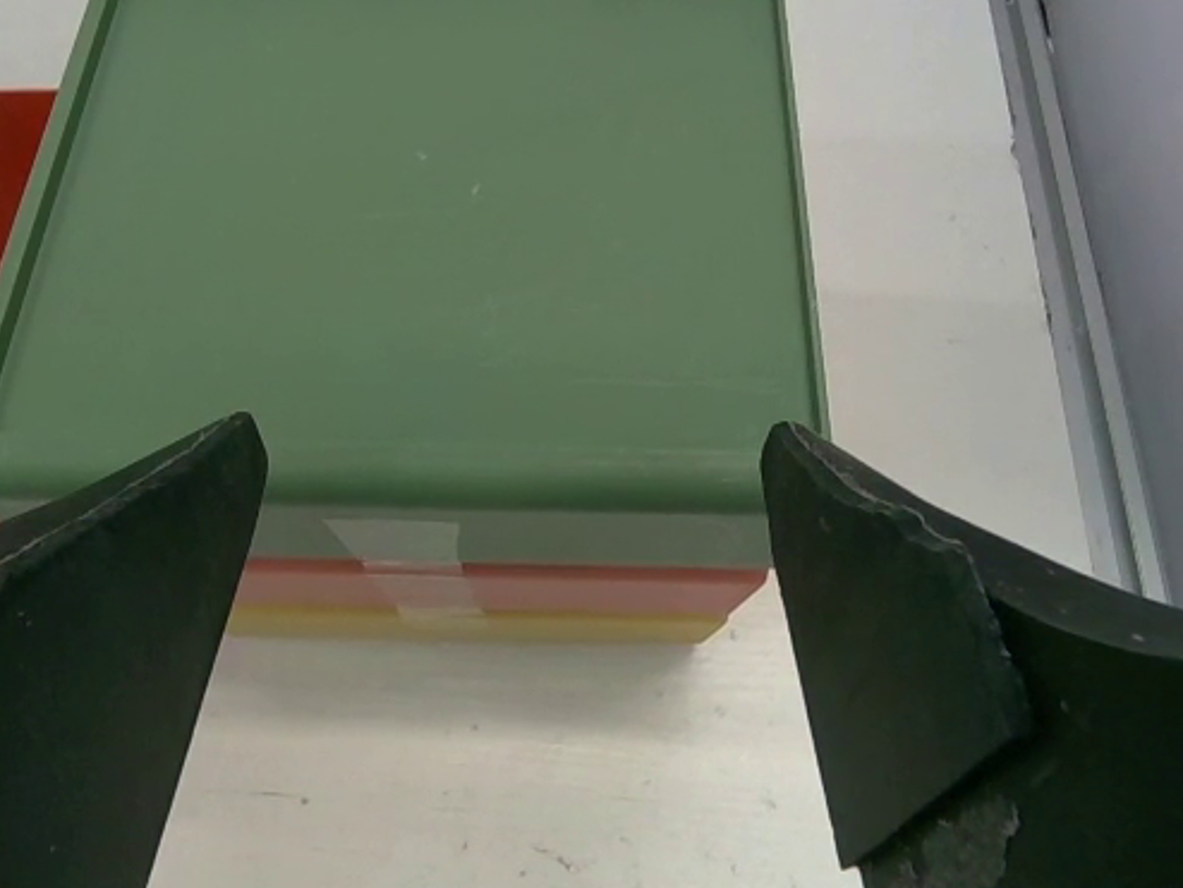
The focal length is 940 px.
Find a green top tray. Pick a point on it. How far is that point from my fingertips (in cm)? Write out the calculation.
Where the fingertips would meet: pixel (508, 444), depth ≈ 14.9 cm
Green top tray: pixel (422, 187), depth ≈ 23.9 cm
Ahead = object depth - fingertip depth = 23.9 - 14.9 = 9.0 cm
Right of the fingertips ≈ -2.6 cm
Down from the fingertips ≈ -5.5 cm
Distance = √(ahead² + right² + down²) = √(9.0² + (-2.6)² + (-5.5)²) = 10.9 cm
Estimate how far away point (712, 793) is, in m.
0.38
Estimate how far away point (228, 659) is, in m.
0.40
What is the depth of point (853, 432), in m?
0.45
